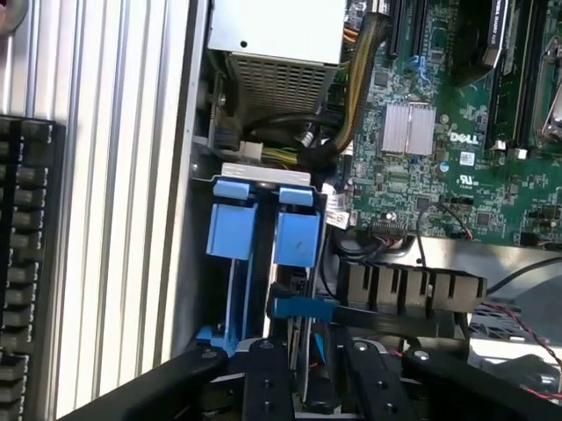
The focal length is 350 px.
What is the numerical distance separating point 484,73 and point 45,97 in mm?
382

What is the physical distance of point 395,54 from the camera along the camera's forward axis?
0.298 m

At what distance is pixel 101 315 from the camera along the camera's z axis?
339mm

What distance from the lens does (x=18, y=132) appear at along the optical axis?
0.297 m

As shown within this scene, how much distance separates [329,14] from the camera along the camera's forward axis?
0.161 m

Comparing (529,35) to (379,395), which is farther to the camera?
(529,35)

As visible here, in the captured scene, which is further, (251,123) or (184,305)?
(251,123)

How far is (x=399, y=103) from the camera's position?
0.305 meters

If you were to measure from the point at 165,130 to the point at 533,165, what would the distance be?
1.138 ft

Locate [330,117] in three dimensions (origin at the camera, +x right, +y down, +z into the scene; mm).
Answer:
(34, -66, 235)

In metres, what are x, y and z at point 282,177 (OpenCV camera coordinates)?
(0.001, -0.019, 0.174)

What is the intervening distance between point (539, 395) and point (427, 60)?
268mm

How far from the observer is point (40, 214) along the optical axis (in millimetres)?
304

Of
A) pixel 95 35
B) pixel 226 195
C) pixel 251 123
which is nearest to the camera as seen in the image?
pixel 226 195

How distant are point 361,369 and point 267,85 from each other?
16.3cm

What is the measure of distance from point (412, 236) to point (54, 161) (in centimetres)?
33.7

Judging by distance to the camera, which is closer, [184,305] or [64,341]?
[184,305]

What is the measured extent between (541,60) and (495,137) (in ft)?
0.281

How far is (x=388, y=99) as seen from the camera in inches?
12.20

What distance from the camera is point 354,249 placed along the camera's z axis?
1.017 ft

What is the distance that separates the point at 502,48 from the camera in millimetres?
243

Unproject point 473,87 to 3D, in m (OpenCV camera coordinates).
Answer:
(0.173, -0.114, 0.306)

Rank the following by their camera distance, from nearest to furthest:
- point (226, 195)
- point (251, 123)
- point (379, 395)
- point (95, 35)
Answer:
point (379, 395) < point (226, 195) < point (251, 123) < point (95, 35)
